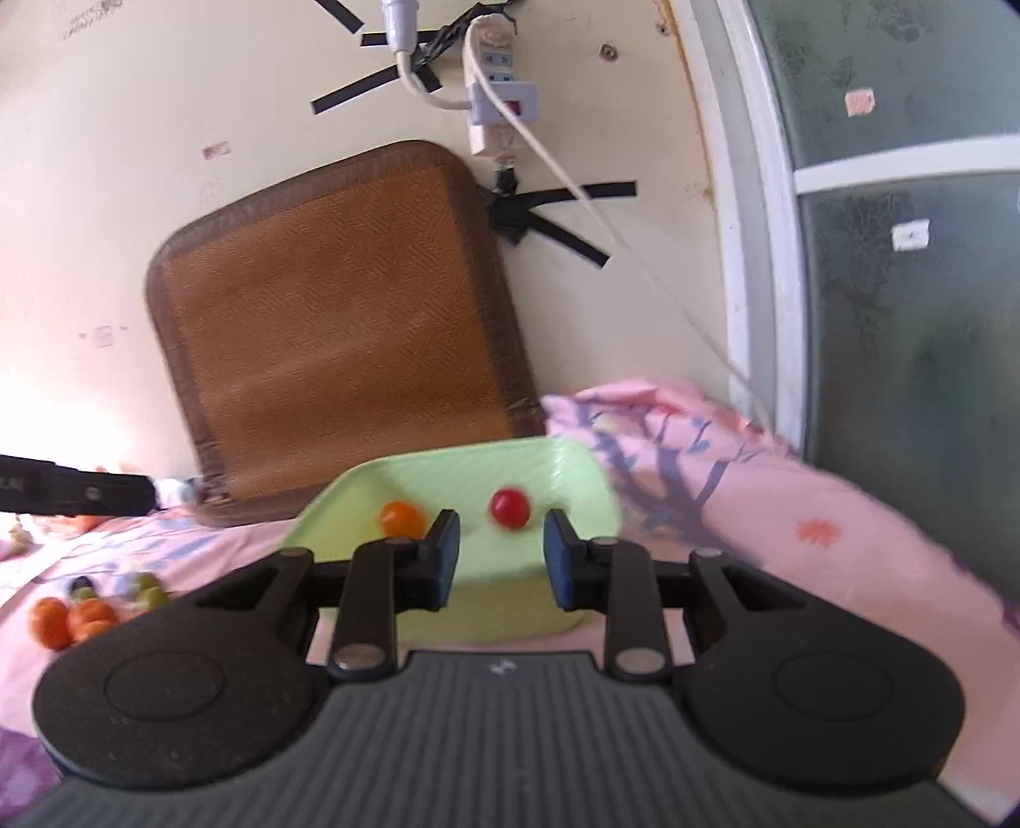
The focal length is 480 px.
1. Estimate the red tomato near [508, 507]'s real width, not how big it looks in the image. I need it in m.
Best guess: 0.027 meters.
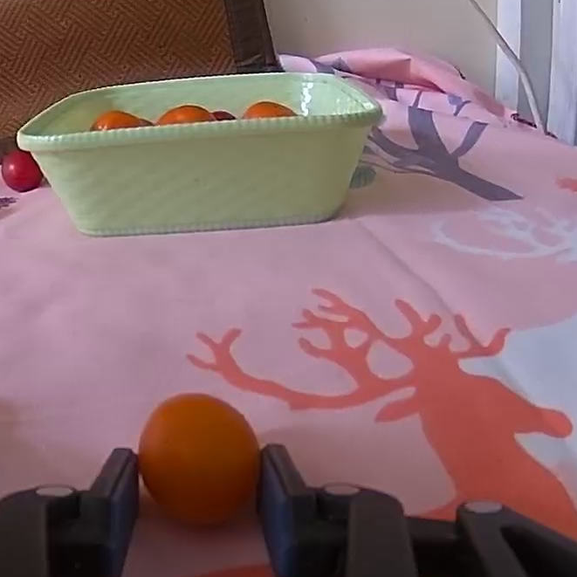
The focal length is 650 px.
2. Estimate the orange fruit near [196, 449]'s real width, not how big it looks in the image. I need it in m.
Best guess: 0.025 meters.
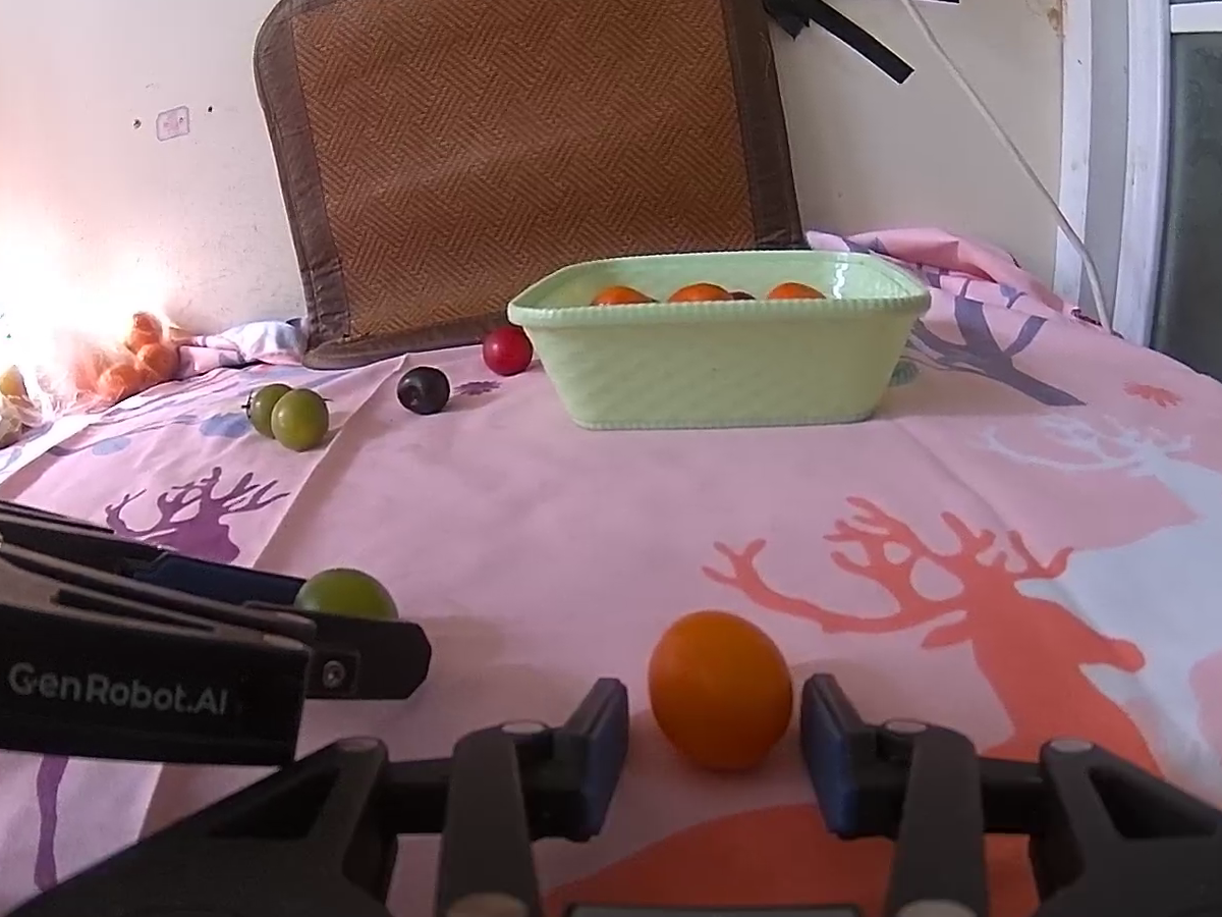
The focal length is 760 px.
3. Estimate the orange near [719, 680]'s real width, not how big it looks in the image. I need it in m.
Best guess: 0.025 meters.
